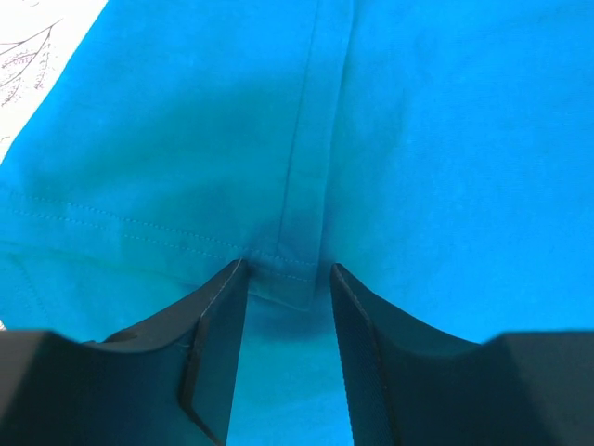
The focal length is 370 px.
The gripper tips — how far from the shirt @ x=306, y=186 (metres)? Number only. 0.036
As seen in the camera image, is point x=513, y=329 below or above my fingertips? below
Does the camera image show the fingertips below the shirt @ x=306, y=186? yes
